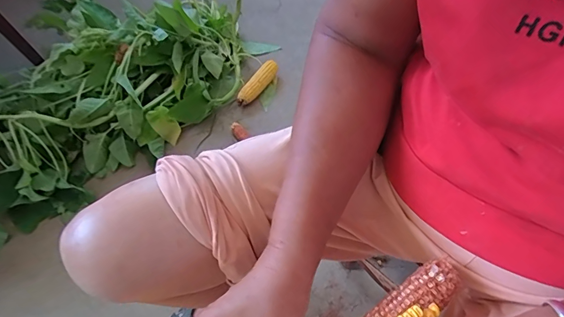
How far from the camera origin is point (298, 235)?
0.278 m

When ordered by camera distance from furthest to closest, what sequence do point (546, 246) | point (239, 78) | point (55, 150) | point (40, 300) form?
point (239, 78) → point (55, 150) → point (40, 300) → point (546, 246)

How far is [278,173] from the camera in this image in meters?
0.340

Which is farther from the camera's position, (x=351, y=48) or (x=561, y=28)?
(x=351, y=48)

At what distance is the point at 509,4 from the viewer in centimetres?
18.3

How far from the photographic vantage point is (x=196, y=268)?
1.055ft

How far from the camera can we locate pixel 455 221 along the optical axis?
0.945 ft

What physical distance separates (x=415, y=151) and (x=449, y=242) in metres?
0.086

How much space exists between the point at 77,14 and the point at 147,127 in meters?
0.418

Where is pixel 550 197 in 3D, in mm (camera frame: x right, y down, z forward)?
(189, 27, 235)

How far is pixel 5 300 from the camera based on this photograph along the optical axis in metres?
0.772

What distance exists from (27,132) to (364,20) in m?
0.894

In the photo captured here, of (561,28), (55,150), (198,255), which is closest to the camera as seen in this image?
(561,28)

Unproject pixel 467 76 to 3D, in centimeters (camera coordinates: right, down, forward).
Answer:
(11.8, -5.2, 22.3)

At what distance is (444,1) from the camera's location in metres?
0.213

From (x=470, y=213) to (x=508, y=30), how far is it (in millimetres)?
148

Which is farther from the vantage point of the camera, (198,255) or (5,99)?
(5,99)

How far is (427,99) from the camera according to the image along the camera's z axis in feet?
0.997

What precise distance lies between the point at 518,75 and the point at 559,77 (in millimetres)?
20

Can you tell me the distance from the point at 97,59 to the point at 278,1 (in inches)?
29.23

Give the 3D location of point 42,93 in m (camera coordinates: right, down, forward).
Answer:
(-0.554, -0.148, 0.925)

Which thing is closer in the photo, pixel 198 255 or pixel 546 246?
pixel 546 246

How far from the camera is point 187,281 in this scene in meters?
0.325
